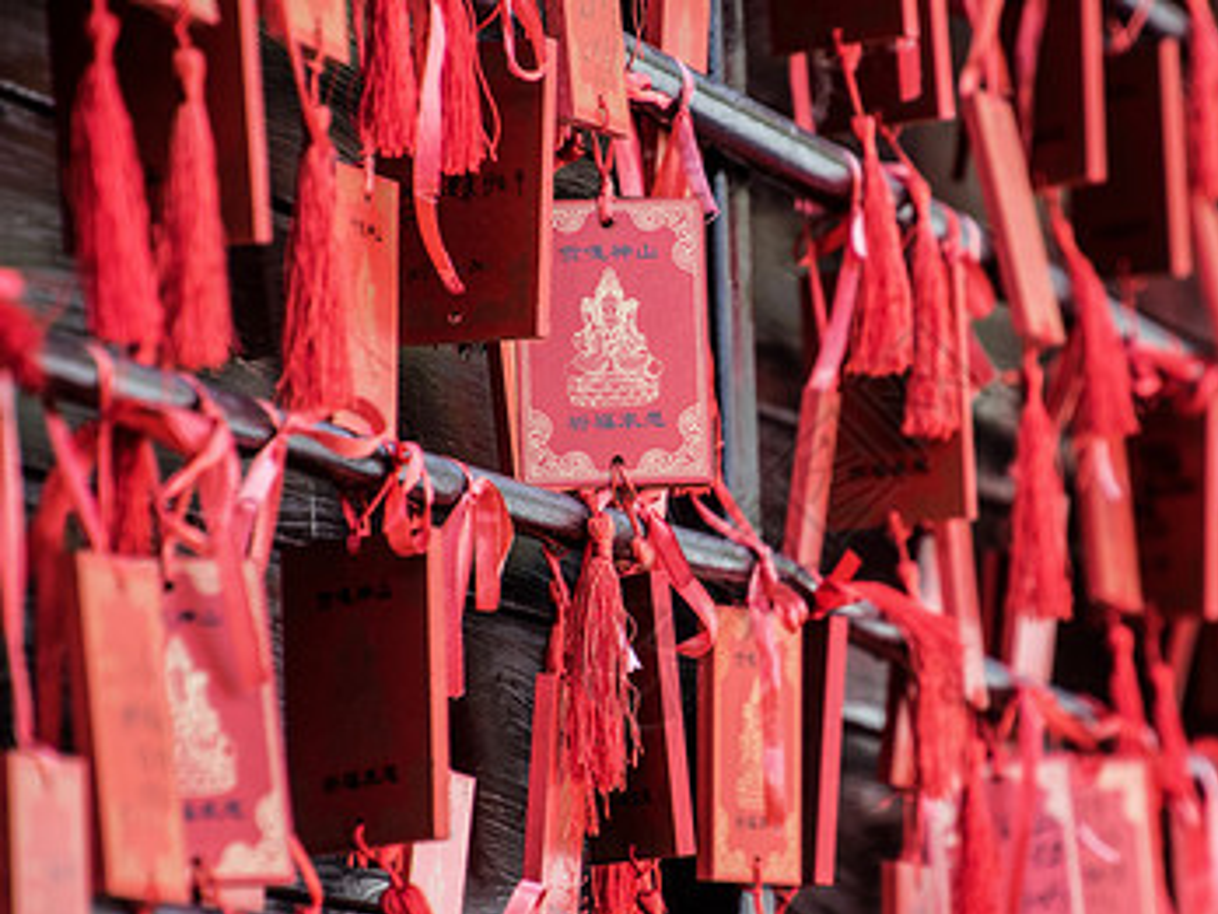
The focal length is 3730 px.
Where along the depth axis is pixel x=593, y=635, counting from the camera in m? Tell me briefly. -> Depth: 1.50 m.
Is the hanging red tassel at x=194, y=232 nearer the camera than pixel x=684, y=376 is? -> Yes
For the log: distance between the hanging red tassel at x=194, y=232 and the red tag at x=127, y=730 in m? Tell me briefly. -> About 0.18 m apart.
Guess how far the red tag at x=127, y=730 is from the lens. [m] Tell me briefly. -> Somewhere near 1.25 m.
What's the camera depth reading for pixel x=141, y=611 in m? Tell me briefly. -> Depth: 1.27 m.
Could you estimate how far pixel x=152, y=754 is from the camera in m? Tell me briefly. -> It's roughly 1.26 m from the lens.
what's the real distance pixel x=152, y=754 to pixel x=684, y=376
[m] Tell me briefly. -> 0.34 m or so.
